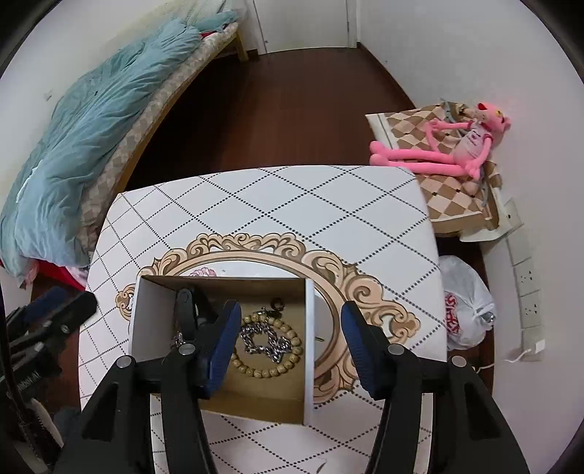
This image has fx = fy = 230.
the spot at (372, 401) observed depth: 0.186m.
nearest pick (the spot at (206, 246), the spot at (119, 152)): The spot at (206, 246).
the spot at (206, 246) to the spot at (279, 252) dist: 0.099m.
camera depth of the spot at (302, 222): 0.276m.
